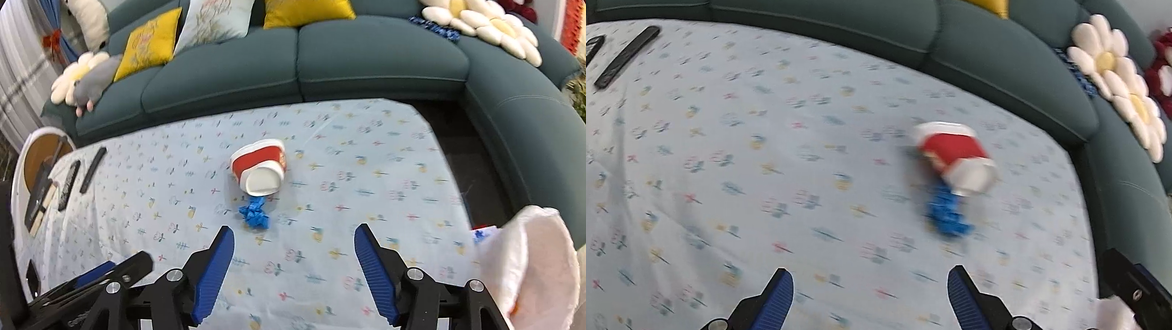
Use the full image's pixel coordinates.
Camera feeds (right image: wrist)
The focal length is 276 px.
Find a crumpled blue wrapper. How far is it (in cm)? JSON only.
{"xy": [946, 215], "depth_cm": 26.5}
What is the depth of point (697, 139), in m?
0.244
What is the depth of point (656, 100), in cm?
24.9
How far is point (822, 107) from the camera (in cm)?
30.8
